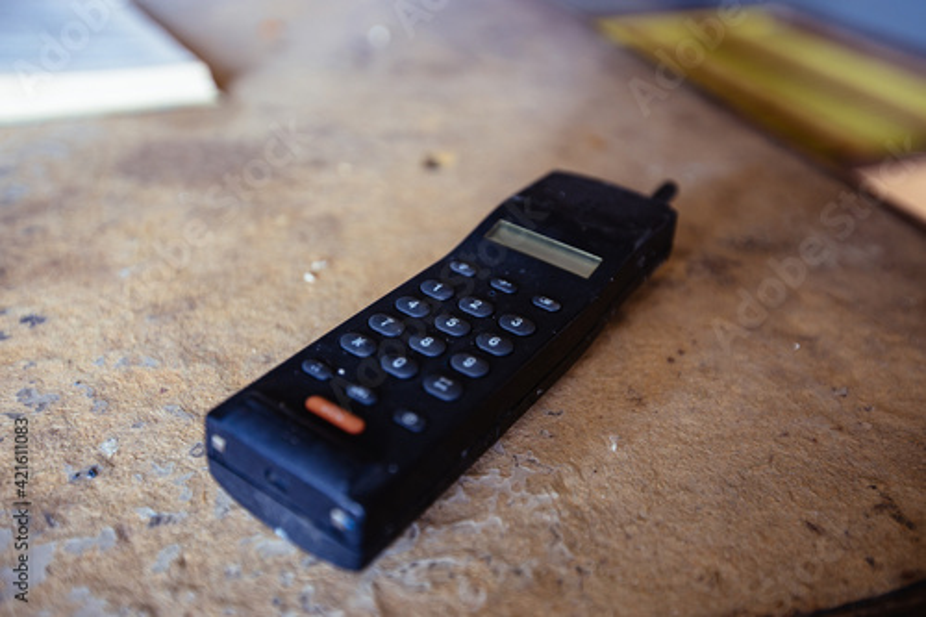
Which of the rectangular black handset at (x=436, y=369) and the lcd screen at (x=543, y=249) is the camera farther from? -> The lcd screen.
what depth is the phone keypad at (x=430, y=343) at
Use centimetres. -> ~36.1 centimetres.
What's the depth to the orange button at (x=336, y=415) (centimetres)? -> ~33.1 centimetres.
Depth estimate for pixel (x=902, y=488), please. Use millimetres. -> ~359 millimetres.
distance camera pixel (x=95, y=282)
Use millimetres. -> ~430 millimetres.
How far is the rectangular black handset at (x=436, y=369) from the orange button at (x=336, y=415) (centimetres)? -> ~3.9 centimetres.
